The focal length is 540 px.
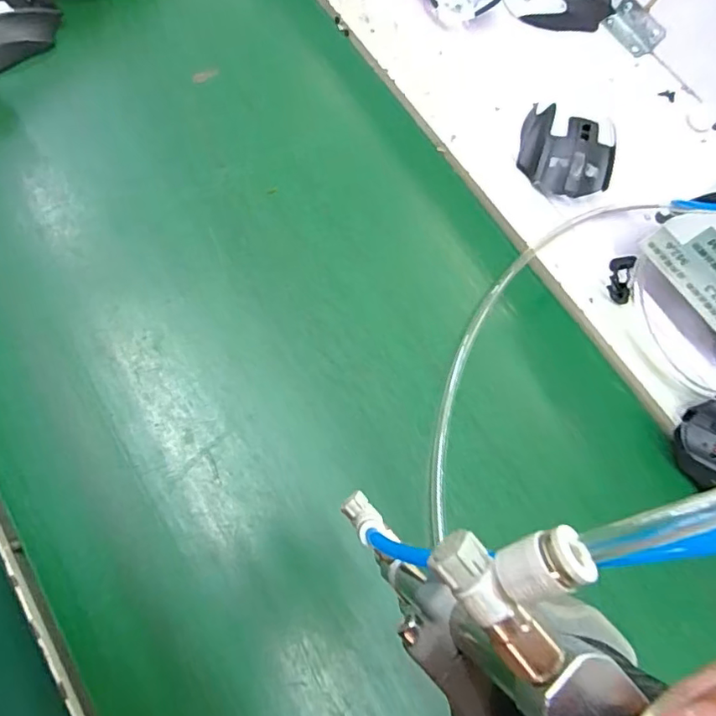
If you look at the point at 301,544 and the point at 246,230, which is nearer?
the point at 301,544

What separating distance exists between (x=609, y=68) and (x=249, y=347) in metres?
0.476

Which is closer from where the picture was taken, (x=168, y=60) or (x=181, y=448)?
(x=181, y=448)

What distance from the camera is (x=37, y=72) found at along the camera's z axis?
0.378m

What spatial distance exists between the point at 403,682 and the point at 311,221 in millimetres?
305

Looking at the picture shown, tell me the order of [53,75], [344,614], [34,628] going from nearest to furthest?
1. [34,628]
2. [344,614]
3. [53,75]

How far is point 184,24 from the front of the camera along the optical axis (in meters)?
0.428

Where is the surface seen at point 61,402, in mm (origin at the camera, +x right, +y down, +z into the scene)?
(-182, 27, 313)

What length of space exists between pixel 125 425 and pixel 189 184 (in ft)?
0.603

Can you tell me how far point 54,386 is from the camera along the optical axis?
1.030 feet

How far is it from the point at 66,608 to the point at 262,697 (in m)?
0.116

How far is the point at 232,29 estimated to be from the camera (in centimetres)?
43.6

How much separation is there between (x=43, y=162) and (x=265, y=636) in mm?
346

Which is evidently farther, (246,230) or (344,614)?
(246,230)

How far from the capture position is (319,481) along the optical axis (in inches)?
13.60

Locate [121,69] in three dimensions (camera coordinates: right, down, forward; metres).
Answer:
(-0.193, -0.235, 0.398)

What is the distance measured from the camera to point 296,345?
0.367 meters

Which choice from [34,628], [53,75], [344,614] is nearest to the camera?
[34,628]

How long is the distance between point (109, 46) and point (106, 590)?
407 millimetres

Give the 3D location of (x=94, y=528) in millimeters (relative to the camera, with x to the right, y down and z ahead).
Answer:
(-152, 97, 301)

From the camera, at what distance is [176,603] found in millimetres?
302

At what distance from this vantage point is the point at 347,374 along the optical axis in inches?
14.52

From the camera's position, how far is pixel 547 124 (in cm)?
45.7
